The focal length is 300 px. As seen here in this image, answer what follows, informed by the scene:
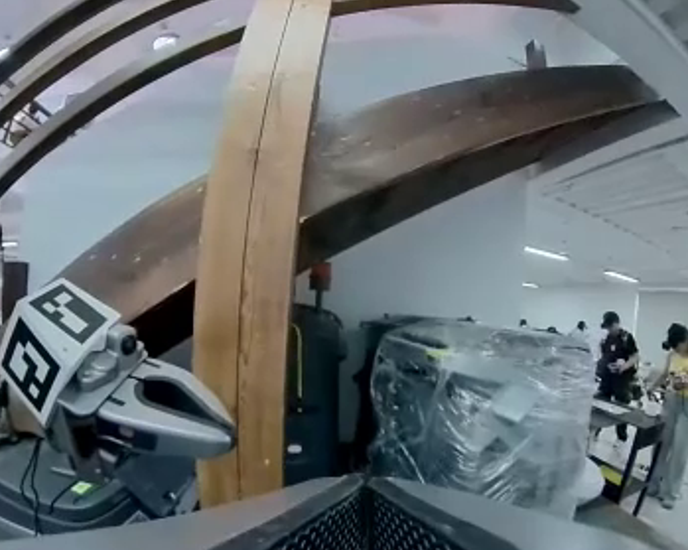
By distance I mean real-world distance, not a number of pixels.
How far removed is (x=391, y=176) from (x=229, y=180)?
14.31 inches

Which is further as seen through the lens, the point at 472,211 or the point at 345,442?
the point at 472,211

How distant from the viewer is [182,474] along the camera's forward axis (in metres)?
0.624

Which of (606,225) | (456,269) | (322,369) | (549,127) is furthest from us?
(606,225)

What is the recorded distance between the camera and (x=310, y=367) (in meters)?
1.053

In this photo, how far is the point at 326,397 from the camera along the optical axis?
1089mm

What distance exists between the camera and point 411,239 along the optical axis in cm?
202.5

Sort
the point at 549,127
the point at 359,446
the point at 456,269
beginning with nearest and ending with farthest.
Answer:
the point at 549,127
the point at 359,446
the point at 456,269

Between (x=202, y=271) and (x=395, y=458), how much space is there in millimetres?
798

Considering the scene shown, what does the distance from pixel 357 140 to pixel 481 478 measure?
0.896m

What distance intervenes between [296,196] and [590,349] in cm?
102.0

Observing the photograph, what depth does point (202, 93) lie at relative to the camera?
1.979 meters

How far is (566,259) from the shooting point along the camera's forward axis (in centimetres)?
409.4

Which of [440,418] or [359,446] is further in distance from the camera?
[359,446]

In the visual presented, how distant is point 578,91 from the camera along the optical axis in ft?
2.742

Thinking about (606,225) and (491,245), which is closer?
(491,245)

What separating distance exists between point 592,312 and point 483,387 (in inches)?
223.52

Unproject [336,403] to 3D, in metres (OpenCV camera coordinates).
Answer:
(-0.038, 0.524, 1.149)

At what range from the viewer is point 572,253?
3.924 metres

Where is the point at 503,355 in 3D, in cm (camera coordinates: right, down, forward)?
(40.6, 19.5, 67.3)

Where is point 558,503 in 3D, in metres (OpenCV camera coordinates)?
(0.714, 0.731, 0.656)

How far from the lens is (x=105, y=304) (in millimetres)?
561

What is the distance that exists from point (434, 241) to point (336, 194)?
5.083ft
